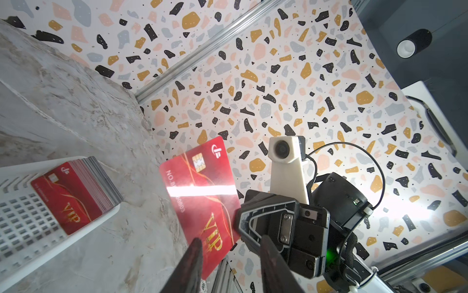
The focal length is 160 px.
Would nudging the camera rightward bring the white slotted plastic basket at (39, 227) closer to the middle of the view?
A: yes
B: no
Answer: B: no
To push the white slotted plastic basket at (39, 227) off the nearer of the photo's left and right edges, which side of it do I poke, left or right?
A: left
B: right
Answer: B: right
